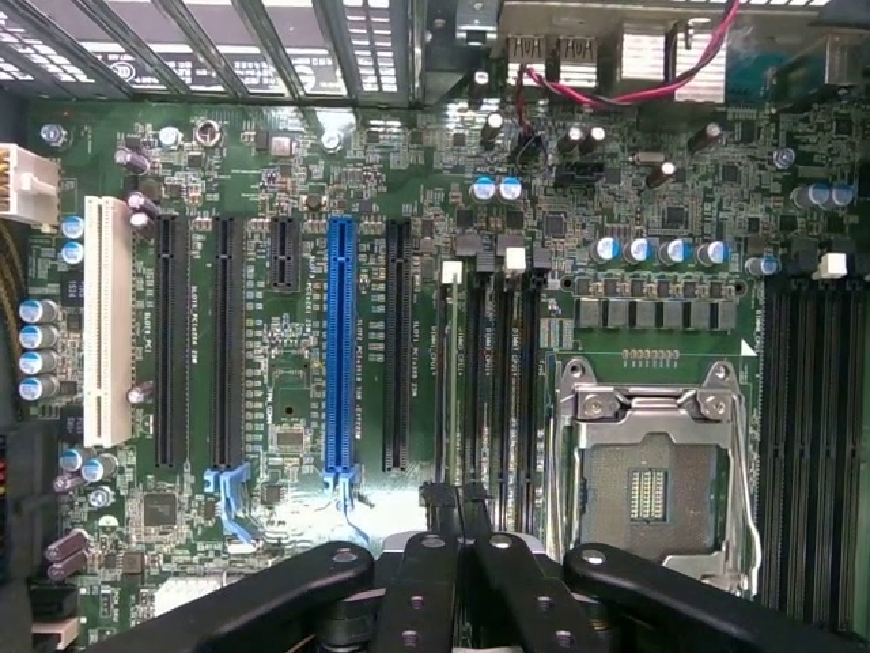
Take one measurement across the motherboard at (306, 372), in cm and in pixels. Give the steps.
Physical size ≈ 27.0 cm
Edge pixels: (34, 373), (763, 371)
Size in pixels = √((763 − 34)² + (373 − 371)²) = 729 px
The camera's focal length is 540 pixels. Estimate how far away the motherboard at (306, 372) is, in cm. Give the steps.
Depth = focal length × physical size ÷ size in pixels = 540 × 27.0 ÷ 729 = 20.0 cm
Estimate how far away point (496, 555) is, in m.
0.102
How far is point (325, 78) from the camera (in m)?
0.176
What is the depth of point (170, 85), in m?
0.184
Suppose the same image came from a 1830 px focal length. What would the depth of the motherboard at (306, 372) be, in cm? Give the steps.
Depth = focal length × physical size ÷ size in pixels = 1830 × 27.0 ÷ 729 = 67.8 cm
